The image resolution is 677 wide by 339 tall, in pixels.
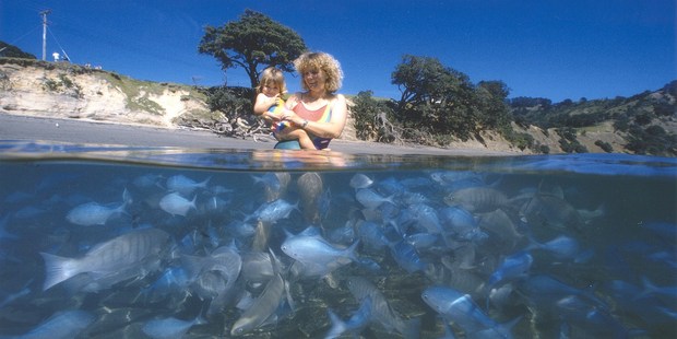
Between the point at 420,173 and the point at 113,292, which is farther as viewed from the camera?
the point at 420,173

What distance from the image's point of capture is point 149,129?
72.7 ft

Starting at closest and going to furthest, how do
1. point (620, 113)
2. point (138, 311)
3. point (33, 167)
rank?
1. point (138, 311)
2. point (33, 167)
3. point (620, 113)

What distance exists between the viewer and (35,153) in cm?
599

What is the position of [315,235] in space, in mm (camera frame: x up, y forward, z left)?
(-696, 3816, 247)

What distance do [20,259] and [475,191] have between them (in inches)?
298

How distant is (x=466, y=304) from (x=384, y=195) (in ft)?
10.6

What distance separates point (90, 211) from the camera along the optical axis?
472 centimetres

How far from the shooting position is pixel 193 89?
102ft

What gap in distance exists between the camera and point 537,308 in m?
4.70

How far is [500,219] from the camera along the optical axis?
509cm

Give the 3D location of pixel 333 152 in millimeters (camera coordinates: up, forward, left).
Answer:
(266, 5699, 77)

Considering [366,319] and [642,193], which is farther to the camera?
[642,193]

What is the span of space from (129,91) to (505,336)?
103ft

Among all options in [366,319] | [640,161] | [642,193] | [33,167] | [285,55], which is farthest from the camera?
[285,55]

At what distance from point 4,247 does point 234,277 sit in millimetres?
4524

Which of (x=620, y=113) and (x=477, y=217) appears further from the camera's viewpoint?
(x=620, y=113)

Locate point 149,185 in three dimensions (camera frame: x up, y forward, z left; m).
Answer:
(-0.41, 9.32, 4.87)

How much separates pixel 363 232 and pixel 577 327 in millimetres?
2785

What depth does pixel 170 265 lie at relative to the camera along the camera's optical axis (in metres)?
4.90

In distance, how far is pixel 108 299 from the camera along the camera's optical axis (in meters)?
4.45

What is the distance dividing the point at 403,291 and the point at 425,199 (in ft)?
9.62

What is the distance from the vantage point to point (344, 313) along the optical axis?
4.34 metres
